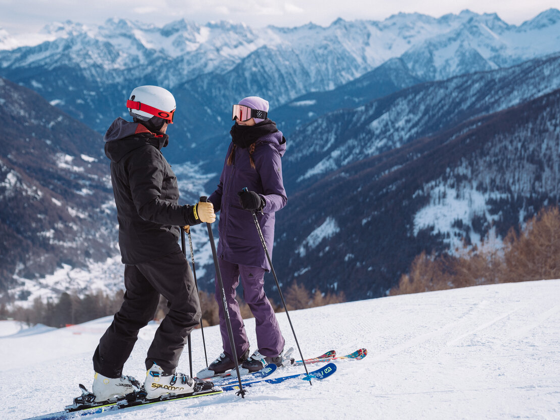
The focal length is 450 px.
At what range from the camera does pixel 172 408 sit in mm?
3388

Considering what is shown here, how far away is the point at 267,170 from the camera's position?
4.09 m

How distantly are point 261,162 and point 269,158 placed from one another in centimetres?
9

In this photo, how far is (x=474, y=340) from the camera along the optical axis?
4863 millimetres

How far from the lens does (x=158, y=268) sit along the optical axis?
136 inches

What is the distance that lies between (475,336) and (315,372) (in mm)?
2176

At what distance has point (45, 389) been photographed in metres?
4.64

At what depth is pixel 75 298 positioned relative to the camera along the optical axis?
232ft

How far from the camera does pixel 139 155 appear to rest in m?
3.31

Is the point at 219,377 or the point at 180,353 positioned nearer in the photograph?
the point at 180,353

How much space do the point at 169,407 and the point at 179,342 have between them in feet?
1.55

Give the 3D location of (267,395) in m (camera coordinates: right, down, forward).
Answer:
(-0.10, 1.43, 3.48)

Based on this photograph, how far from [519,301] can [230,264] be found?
502 cm

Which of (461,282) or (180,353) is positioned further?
(461,282)

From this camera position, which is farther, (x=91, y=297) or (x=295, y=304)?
(x=91, y=297)

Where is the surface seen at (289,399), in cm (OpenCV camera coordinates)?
(7, 143, 341)

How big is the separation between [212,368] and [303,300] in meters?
53.9

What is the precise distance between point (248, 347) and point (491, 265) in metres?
41.8

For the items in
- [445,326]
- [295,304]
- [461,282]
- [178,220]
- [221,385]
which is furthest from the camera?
[295,304]

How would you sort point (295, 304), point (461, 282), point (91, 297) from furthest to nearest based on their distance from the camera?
point (91, 297), point (295, 304), point (461, 282)

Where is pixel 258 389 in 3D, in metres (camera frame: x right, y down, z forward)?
(-0.17, 1.45, 3.65)

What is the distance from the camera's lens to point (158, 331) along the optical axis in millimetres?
3621

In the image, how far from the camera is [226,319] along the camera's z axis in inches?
147
